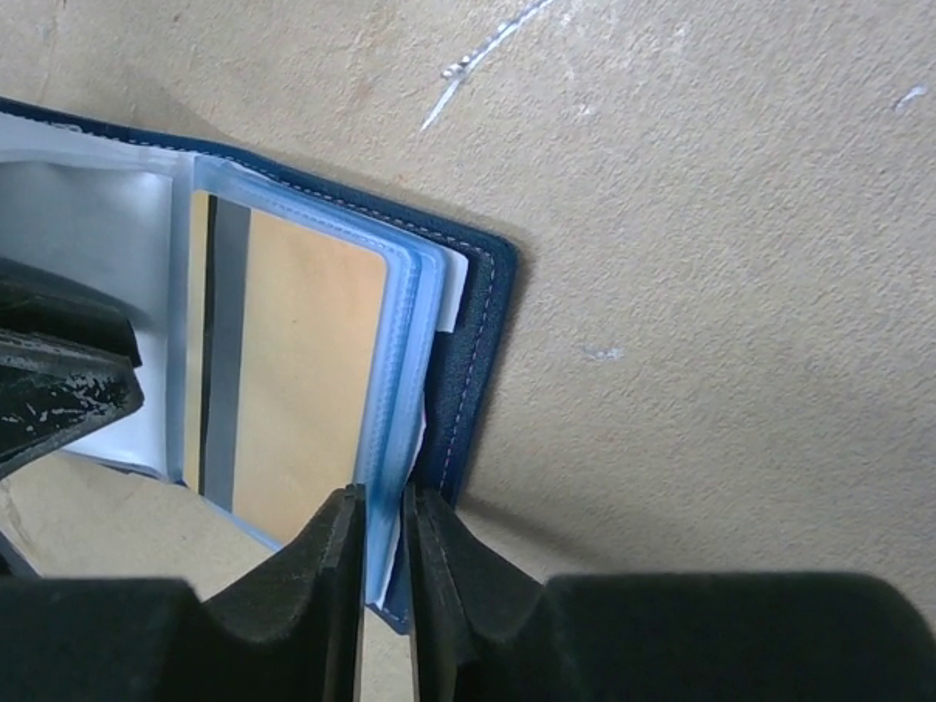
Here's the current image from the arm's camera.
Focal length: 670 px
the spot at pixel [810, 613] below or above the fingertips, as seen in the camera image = below
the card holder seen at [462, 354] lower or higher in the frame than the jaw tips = higher
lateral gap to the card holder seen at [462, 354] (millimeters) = right 16
